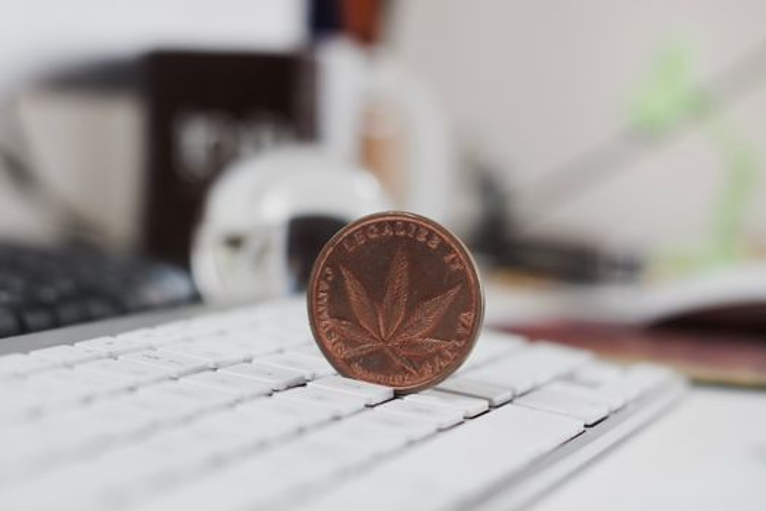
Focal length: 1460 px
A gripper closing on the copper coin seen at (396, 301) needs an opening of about 3.9 cm.
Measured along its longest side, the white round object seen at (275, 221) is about 5.9 cm.
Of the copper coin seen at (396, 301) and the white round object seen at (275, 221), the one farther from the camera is the white round object.
